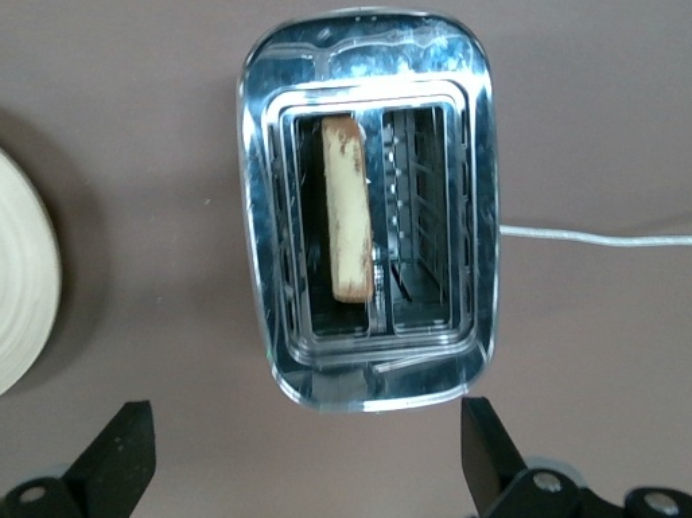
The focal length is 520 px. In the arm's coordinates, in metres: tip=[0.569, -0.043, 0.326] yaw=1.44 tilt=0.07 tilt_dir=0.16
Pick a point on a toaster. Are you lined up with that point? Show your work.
Toaster: pixel (366, 55)
Where the gripper would land: (317, 263)
Offset right in the picture ≈ 0.032 m
Offset up in the picture ≈ 0.125 m
Picture right, in the arm's axes = (cos(yaw), sin(yaw)) = (cos(1.44), sin(1.44)) = (0.130, 0.991)
Picture up, in the arm's axes = (-sin(yaw), cos(yaw)) = (-0.991, 0.130)
Move = offset right · picture right + offset up · picture up = 0.032 · (0.130, 0.991) + 0.125 · (-0.991, 0.130) = (-0.120, 0.048) m
New position = tip + move = (0.569, -0.043) + (-0.120, 0.048) = (0.449, 0.005) m
Length of the move = √((-0.120)² + 0.048²) = 0.129 m
Lined up (within 0.02 m)? 0.129 ≥ 0.02, so no
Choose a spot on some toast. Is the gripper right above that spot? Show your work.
Toast: pixel (349, 210)
Where the gripper would land: (317, 263)
Offset right in the picture ≈ 0.020 m
Offset up in the picture ≈ 0.042 m
Picture right, in the arm's axes = (cos(yaw), sin(yaw)) = (cos(1.44), sin(1.44)) = (0.130, 0.991)
Picture up, in the arm's axes = (-sin(yaw), cos(yaw)) = (-0.991, 0.130)
Move = offset right · picture right + offset up · picture up = 0.020 · (0.130, 0.991) + 0.042 · (-0.991, 0.130) = (-0.039, 0.025) m
New position = tip + move = (0.569, -0.043) + (-0.039, 0.025) = (0.530, -0.018) m
Length of the move = √((-0.039)² + 0.025²) = 0.046 m
Lined up (within 0.02 m)? 0.046 ≥ 0.02, so no
